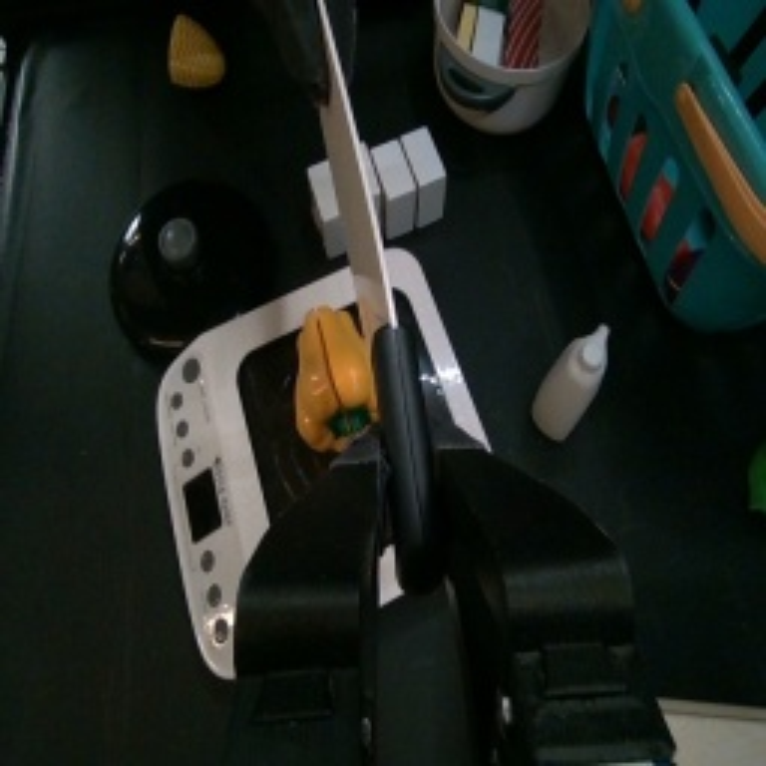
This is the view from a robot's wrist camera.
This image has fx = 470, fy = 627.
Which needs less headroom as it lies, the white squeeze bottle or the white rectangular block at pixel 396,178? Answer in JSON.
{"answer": "white rectangular block"}

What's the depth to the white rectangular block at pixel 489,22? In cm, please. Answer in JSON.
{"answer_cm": 35.3}

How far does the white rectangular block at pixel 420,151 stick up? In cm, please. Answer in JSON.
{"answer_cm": 3.4}

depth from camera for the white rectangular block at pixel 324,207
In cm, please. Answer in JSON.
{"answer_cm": 32.1}

